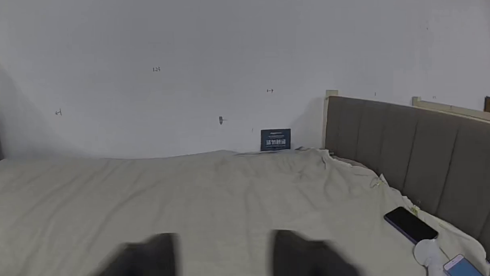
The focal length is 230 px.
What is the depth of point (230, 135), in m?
1.248
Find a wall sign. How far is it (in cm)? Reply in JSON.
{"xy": [273, 140], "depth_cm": 127.5}
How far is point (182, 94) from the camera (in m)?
1.179
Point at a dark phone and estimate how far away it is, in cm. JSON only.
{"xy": [401, 219], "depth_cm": 48.0}
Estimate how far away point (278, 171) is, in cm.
91.5
